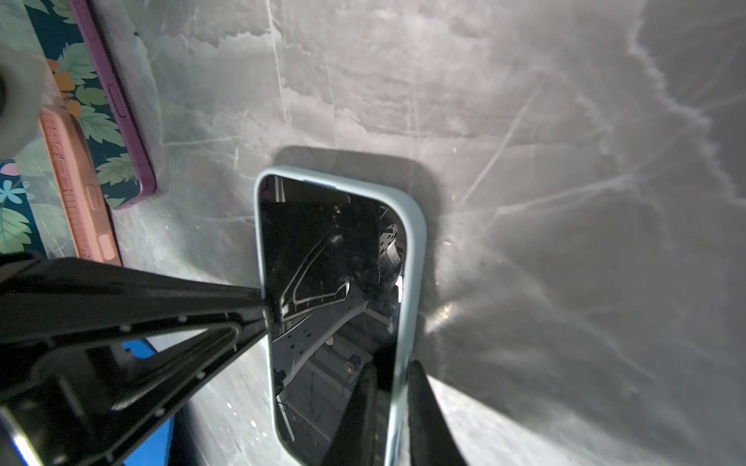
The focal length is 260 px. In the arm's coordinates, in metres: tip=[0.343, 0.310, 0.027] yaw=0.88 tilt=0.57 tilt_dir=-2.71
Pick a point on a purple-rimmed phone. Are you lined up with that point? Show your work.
Purple-rimmed phone: pixel (86, 25)
Going straight down, the gripper lands at: (387, 373)
Error right in the picture ≈ -0.192 m
Error up in the picture ≈ 0.140 m
Picture right, in the arm's axes = (cos(yaw), sin(yaw)) = (cos(0.88), sin(0.88)) = (0.637, 0.771)
Picture up, in the arm's axes = (-sin(yaw), cos(yaw)) = (-0.771, 0.637)
Move = error right * picture right + error up * picture up = -0.192 * (0.637, 0.771) + 0.140 * (-0.771, 0.637) = (-0.230, -0.059) m
Target = tip + move = (0.343, 0.310) + (-0.230, -0.059) = (0.113, 0.251) m
Distance to move = sqrt((-0.230)^2 + (-0.059)^2) = 0.237 m
Lined up (within 0.02 m)? 0.237 >= 0.02, so no
